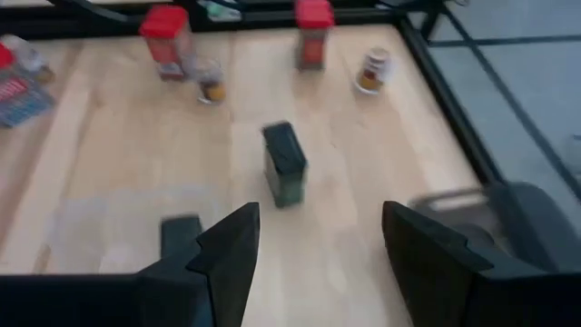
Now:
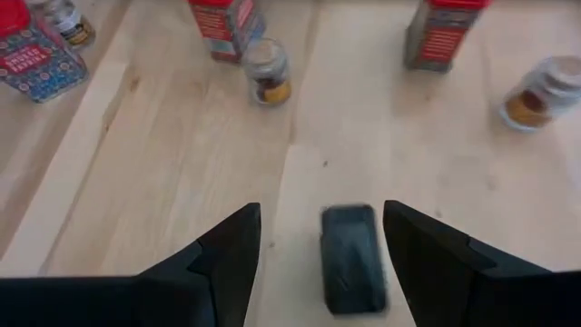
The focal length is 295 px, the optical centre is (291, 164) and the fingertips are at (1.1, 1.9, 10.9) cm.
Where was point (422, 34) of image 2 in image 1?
[302, 46]
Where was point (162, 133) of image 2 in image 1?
[130, 133]
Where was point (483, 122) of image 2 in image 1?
[349, 92]
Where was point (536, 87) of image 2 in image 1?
[368, 66]
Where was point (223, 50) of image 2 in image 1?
[172, 71]
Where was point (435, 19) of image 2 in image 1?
[306, 36]
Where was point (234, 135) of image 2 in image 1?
[190, 125]
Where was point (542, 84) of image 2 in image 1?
[370, 63]
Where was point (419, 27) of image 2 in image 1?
[300, 43]
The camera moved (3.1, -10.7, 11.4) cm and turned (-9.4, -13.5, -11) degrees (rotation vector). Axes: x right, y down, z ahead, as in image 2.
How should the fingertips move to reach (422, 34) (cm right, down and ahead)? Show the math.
Same point in image 1: (302, 46)
Lens distortion: small
Without the rotation = (302, 46) rotated by (9.4, 13.5, 11) degrees = (409, -10)
Disparity in y = -10 - 34 = -44 px
Pixels from centre = -10 - 164 = -174 px
Depth = (focal length * move down - pixels from centre * move ahead) / disparity = (295 * (-10.7) - (-174) * 11.4) / (-44) = (-3156.5 - (-1983.6)) / (-44) = -1172.9 / (-44) = 26.7 cm
Right of the camera = (x - centre x) * depth / focal length = (422 - 291) * 26.7 / 295 = 11.9 cm
Down from the camera = (y - centre y) * depth / focal length = (34 - 164) * 26.7 / 295 = -11.8 cm
Offset = (right, down, depth) - fingertips = (11.9, -11.8, 26.7) - (1.1, 1.9, 10.9) = (10.8, -13.7, 15.8) cm
If I closed now, would that point be between the fingertips? no
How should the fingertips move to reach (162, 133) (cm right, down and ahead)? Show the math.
Same point in image 1: (130, 133)
Lens distortion: small
Without the rotation = (130, 133) rotated by (9.4, 13.5, 11) degrees = (219, 65)
Disparity in y = 65 - 133 = -68 px
Pixels from centre = 65 - 164 = -99 px
Depth = (focal length * move down - pixels from centre * move ahead) / disparity = (295 * (-10.7) - (-99) * 11.4) / (-68) = (-3156.5 - (-1128.6)) / (-68) = -2027.9 / (-68) = 29.8 cm
Right of the camera ~ -13.3 cm
Down from the camera ~ -3.2 cm
Offset = (right, down, depth) - fingertips = (-13.3, -3.2, 29.8) - (1.1, 1.9, 10.9) = (-14.4, -5.1, 18.9) cm
If I closed now, would that point be between the fingertips? no
